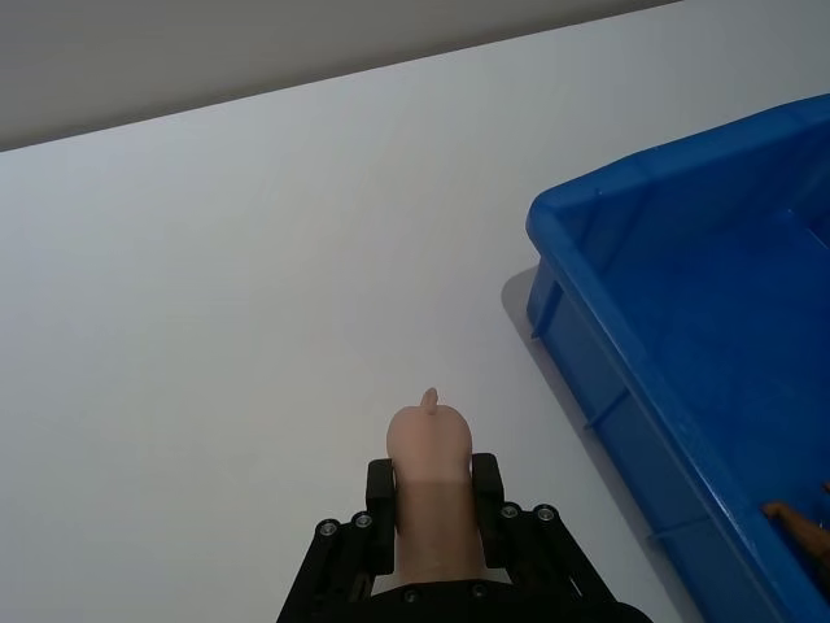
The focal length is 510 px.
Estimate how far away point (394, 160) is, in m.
0.28
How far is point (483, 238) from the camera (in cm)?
25.5
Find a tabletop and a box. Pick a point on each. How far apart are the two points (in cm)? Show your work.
Tabletop: at (260, 260), depth ≈ 24.3 cm
Box: at (675, 232), depth ≈ 22.7 cm
Gap across the image ≈ 19.0 cm
Depth gap = 24.3 - 22.7 = 1.6 cm
Distance = sqrt(gap across the image^2 + depth gap^2) = sqrt(19.0^2 + 1.6^2) = 19.1 cm
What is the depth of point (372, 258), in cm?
24.6
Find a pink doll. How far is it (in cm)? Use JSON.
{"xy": [429, 480], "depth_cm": 16.4}
